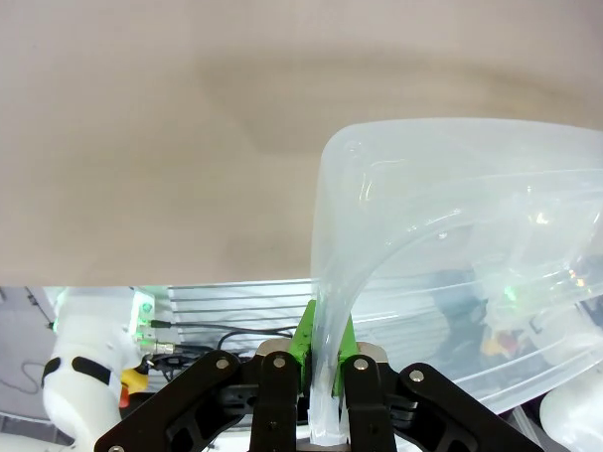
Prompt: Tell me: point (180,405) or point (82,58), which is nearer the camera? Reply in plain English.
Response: Point (180,405), it seems.

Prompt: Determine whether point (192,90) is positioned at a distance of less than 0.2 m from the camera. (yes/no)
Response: no

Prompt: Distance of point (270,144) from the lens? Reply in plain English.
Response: Roughly 0.314 m.

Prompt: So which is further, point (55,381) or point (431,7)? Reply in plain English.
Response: Point (55,381) is deeper.

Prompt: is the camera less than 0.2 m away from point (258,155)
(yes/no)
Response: no

